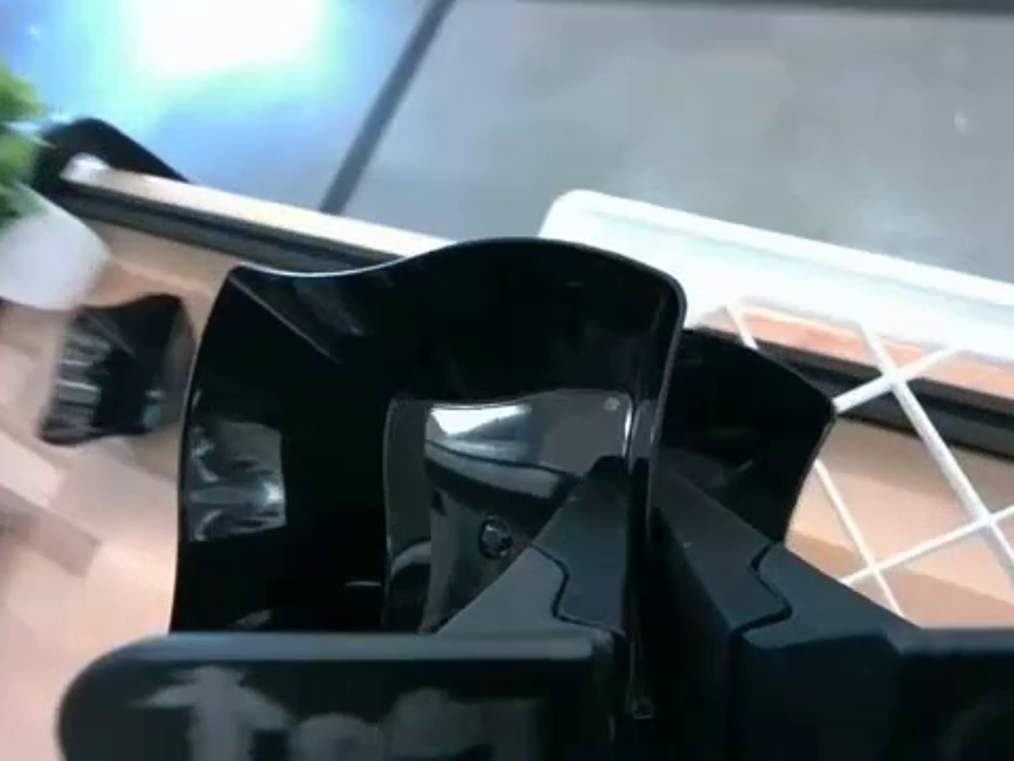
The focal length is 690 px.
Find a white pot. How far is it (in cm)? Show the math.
Pixel: (45, 256)
Endpoints: (18, 303), (70, 213)
Size in the image = √((70 − 18)² + (303 − 213)²) = 104 px
Actual size ≈ 6.6 cm
Distance from the camera = focal length × actual size / size in the image = 690 × 6.6 / 104 = 43.8 cm
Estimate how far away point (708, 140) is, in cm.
135.5
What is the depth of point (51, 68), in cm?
222.0
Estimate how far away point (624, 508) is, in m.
0.085
